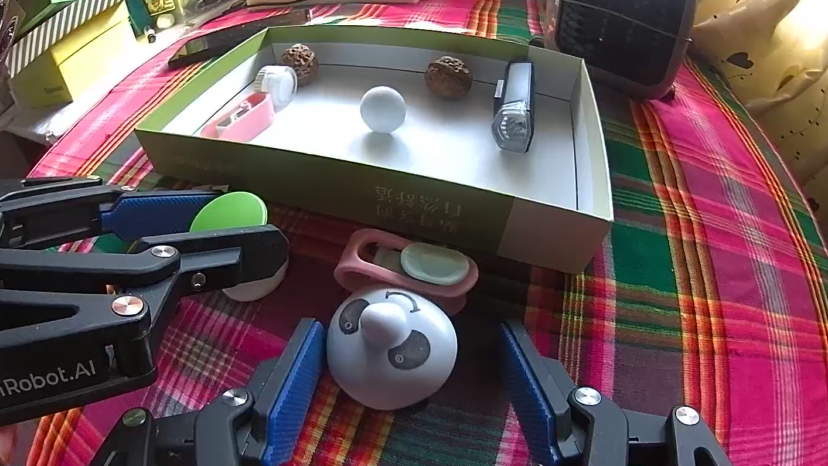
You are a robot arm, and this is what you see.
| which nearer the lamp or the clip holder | clip holder |
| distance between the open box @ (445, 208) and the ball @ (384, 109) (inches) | 3.2 |
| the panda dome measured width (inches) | 1.6 |
